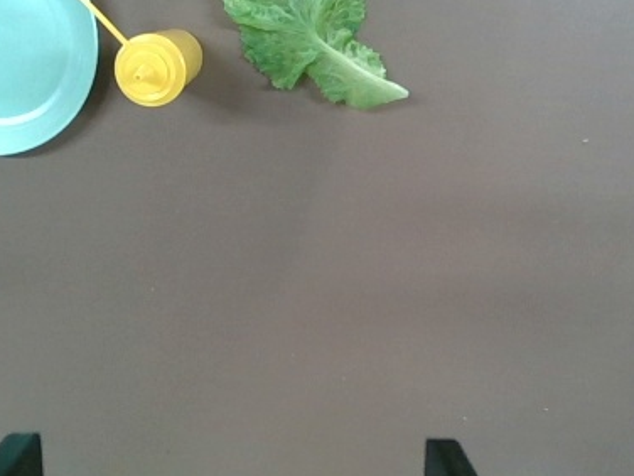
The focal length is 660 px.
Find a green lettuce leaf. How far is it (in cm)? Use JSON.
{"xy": [295, 2], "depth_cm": 53.9}
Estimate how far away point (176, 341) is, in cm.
64.6
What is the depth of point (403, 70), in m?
0.576
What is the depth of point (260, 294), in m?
0.634
